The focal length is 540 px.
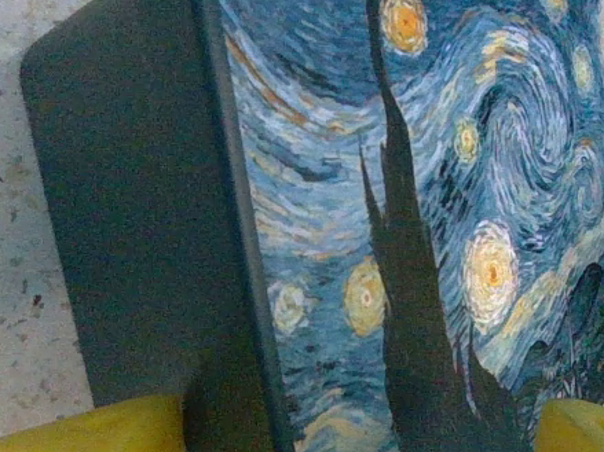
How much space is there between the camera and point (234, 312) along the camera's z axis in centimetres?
7.2

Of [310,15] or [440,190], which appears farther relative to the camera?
[440,190]

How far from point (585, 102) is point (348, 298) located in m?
0.109

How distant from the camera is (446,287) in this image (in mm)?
99

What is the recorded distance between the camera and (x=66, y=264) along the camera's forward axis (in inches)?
4.75

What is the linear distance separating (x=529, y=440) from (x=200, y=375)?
8.4 cm

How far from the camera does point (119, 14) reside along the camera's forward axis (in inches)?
3.17

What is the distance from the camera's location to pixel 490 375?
11.0 centimetres

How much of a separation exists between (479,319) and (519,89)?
5.3 centimetres

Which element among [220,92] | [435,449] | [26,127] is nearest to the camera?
[220,92]

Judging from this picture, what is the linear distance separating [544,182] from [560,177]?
1.0 centimetres

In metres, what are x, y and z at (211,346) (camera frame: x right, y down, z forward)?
(-0.013, 0.017, 0.079)

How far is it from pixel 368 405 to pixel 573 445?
31 millimetres

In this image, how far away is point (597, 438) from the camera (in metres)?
0.070

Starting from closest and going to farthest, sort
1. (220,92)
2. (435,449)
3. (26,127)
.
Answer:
(220,92) < (435,449) < (26,127)

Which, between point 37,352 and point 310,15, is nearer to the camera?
point 310,15

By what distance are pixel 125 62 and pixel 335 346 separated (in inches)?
2.06

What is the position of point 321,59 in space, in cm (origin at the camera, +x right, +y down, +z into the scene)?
(0.3, -2.4, 7.6)

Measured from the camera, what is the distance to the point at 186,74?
0.225 ft

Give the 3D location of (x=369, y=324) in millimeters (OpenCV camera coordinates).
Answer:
(11, 16, 83)

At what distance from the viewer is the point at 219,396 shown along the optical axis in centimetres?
8.0

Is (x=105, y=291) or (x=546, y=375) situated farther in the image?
(x=546, y=375)

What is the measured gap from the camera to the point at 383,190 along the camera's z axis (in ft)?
0.281
